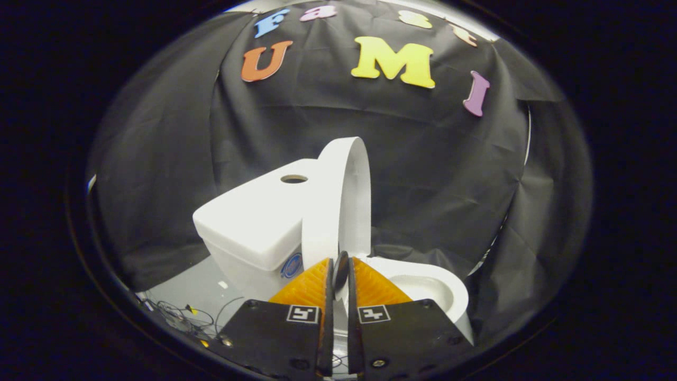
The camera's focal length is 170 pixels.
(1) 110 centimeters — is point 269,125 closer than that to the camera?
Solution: yes
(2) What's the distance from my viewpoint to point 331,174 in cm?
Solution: 15.5
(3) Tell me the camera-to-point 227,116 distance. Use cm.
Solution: 83.1
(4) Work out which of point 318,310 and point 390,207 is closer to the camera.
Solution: point 318,310
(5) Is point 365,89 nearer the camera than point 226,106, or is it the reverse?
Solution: point 365,89
